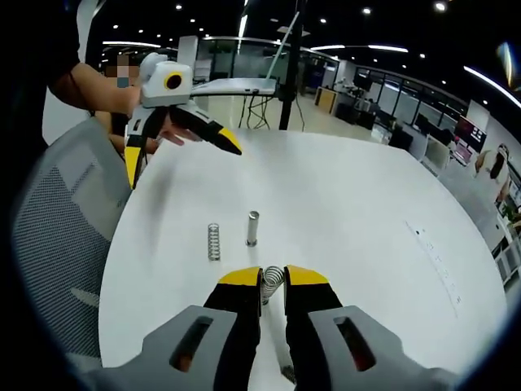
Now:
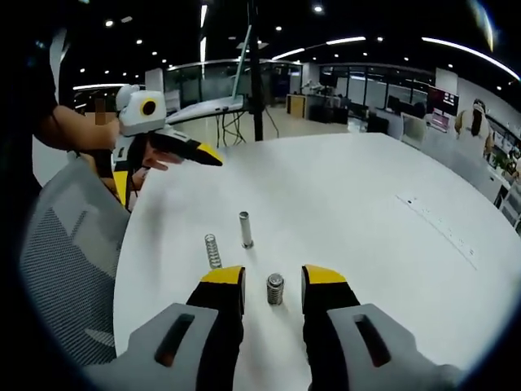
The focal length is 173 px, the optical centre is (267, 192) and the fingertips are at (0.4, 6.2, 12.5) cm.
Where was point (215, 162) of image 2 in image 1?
[234, 150]
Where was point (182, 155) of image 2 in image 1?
[202, 135]
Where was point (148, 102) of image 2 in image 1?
[174, 75]
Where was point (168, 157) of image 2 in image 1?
[187, 134]
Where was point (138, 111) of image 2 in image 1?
[162, 83]
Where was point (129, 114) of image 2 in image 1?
[151, 85]
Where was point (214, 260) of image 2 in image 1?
[213, 252]
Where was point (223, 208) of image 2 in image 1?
[233, 197]
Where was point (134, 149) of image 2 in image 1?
[152, 123]
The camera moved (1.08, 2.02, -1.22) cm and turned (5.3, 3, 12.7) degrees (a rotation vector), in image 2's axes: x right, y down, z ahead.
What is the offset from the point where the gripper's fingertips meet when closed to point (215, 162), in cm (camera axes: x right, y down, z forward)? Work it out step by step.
In image 1: (234, 150)
Lens distortion: small
Without the rotation = (234, 150) rotated by (-5.3, -3, -12.7) degrees = (218, 175)
Disparity in y = 175 − 162 = 13 px
Pixels from centre = 175 − 192 = -17 px
Depth = (focal length × move down − pixels from centre × move ahead) ÷ disparity = (173 × 2.02 − (-17) × (-1.22)) ÷ 13 = (349.46 − 20.74) ÷ 13 = 328.72 ÷ 13 = 25.3 cm
Right of the camera ≈ -7.9 cm
Down from the camera ≈ -4.6 cm
From the fingertips = (right, down, depth) − fingertips = (-7.9, -4.6, 25.3) − (0.4, 6.2, 12.5) = (-8.3, -10.8, 12.8) cm
Between the fingers? no
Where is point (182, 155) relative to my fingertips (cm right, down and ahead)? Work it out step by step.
In image 1: (202, 135)
Lens distortion: small
Without the rotation = (202, 135) rotated by (-5.3, -3, -12.7) degrees = (184, 168)
Disparity in y = 168 − 155 = 13 px
Pixels from centre = 168 − 192 = -24 px
Depth = (focal length × move down − pixels from centre × move ahead) ÷ disparity = (173 × 2.02 − (-24) × (-1.22)) ÷ 13 = (349.46 − 29.28) ÷ 13 = 320.18 ÷ 13 = 24.6 cm
Right of the camera ≈ -13.4 cm
Down from the camera ≈ -5.9 cm
From the fingertips = (right, down, depth) − fingertips = (-13.4, -5.9, 24.6) − (0.4, 6.2, 12.5) = (-13.8, -12.1, 12.1) cm
Between the fingers? no
